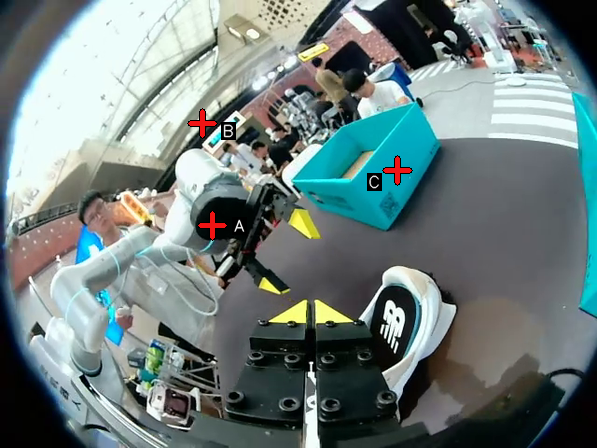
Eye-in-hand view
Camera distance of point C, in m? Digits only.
0.4
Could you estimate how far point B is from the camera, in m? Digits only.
5.6
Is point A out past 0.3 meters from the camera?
No
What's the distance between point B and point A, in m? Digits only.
7.6
